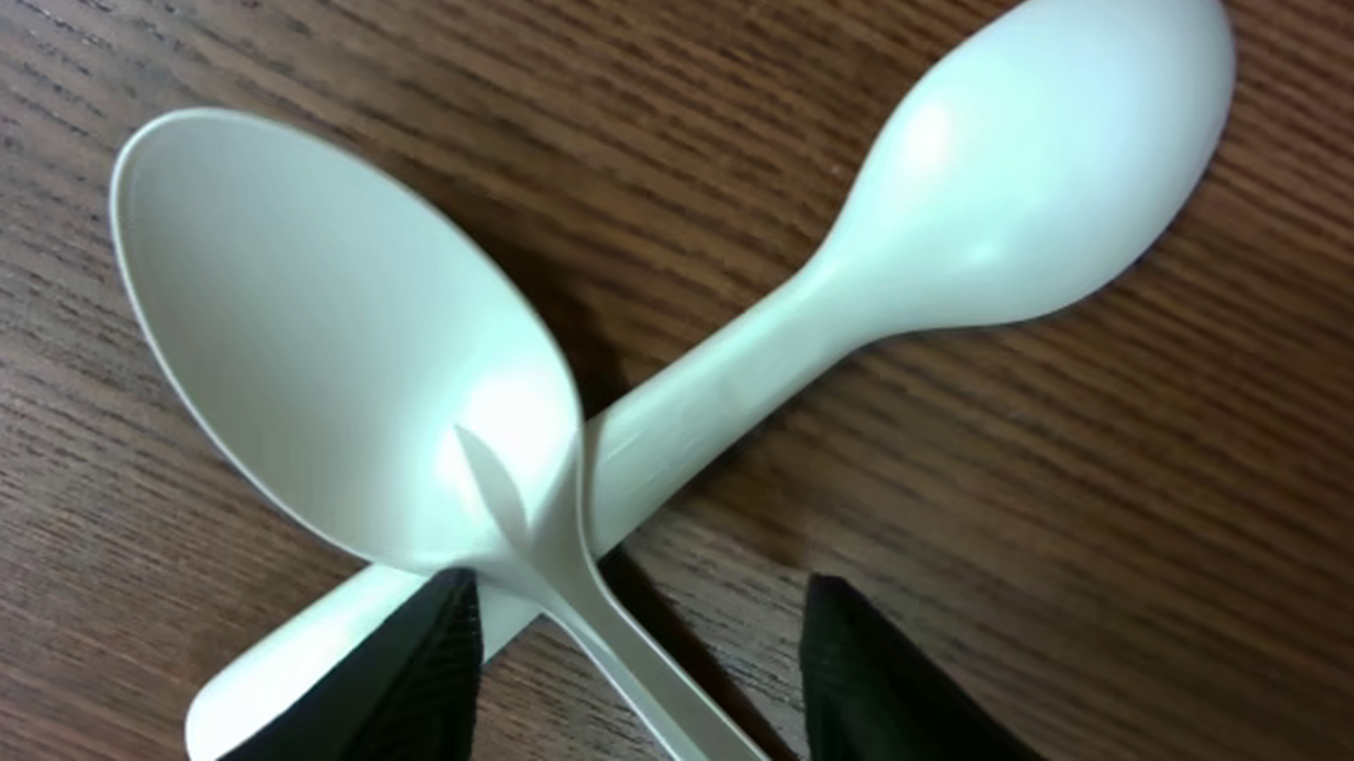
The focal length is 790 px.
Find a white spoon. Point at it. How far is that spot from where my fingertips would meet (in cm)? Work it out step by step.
Where the fingertips would meet: at (637, 611), depth ≈ 9.5 cm
White spoon: at (363, 361), depth ≈ 9.4 cm
Forward = object depth - fingertip depth = 9.4 - 9.5 = -0.1 cm
Right of the fingertips ≈ -3.3 cm
Down from the fingertips ≈ -3.0 cm
Total distance = √(forward² + right² + down²) = √((-0.1)² + (-3.3)² + (-3.0)²) = 4.5 cm
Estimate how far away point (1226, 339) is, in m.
0.102
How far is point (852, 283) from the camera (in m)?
0.094
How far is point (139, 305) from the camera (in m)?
0.090
